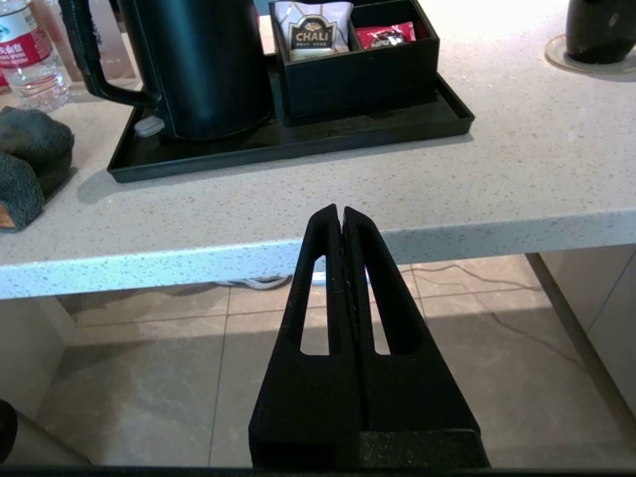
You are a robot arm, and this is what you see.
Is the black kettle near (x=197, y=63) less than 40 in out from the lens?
yes
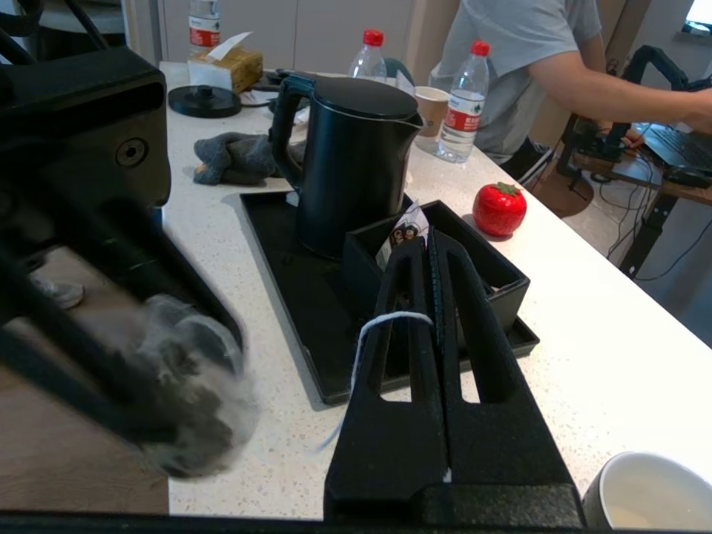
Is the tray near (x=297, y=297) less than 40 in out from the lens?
yes
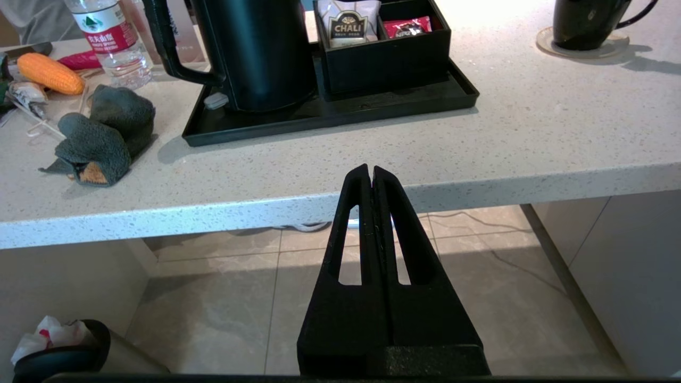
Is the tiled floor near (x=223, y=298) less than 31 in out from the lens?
no
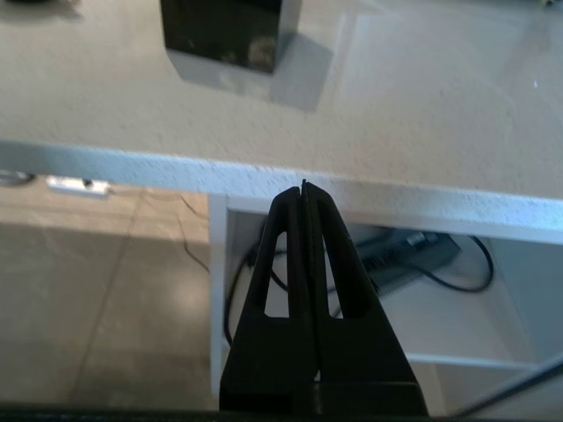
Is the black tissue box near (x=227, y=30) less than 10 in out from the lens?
no
